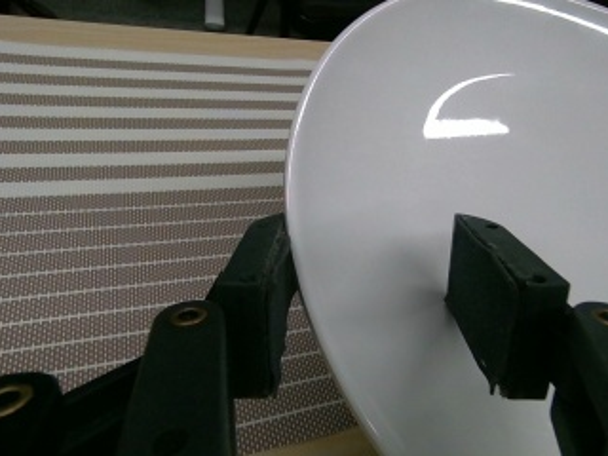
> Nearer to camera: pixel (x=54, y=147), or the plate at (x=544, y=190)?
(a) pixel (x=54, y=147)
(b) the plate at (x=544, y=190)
b
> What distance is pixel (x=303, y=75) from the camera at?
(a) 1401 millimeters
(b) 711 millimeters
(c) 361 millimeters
c
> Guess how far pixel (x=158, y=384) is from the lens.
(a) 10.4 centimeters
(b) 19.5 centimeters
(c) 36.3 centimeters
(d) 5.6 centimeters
d
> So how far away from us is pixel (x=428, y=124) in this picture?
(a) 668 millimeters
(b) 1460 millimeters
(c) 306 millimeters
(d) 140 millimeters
d
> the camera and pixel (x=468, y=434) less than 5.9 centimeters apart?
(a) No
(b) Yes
a
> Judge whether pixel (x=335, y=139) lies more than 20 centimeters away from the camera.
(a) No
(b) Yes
a
